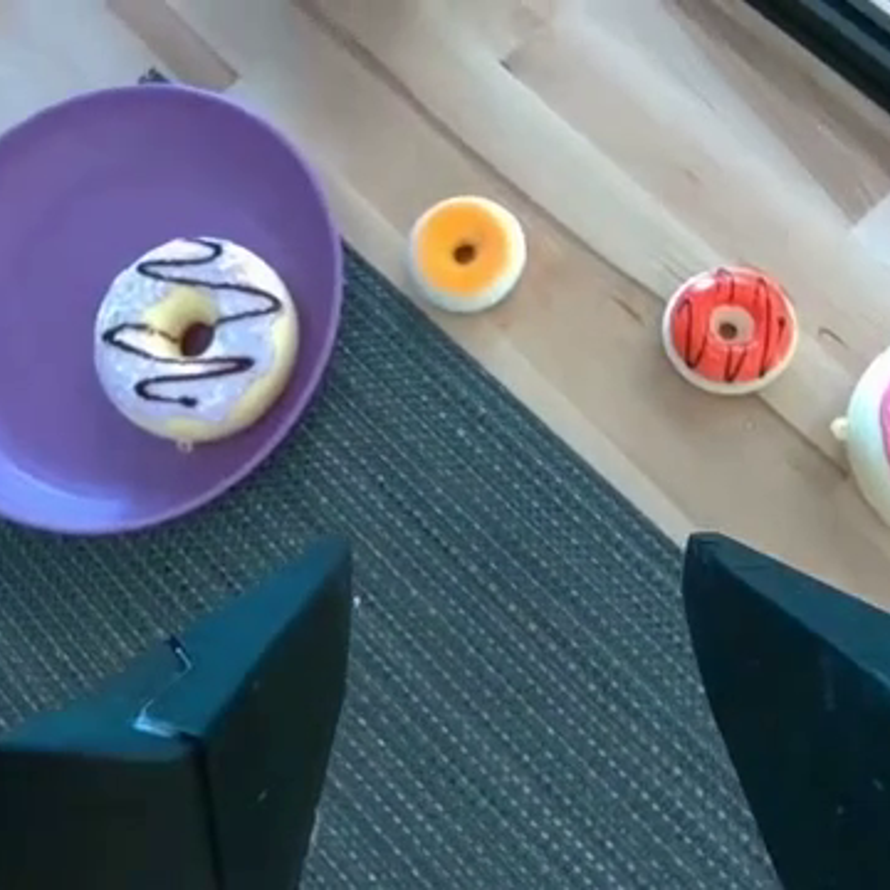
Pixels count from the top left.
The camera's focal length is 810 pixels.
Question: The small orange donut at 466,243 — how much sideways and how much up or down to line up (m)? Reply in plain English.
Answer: 0.008 meters left and 0.016 meters up to line up with the small orange donut at 466,243.

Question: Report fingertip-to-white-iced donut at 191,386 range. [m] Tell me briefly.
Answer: 0.234 meters, roughly.

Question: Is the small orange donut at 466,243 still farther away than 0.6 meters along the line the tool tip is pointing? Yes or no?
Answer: no

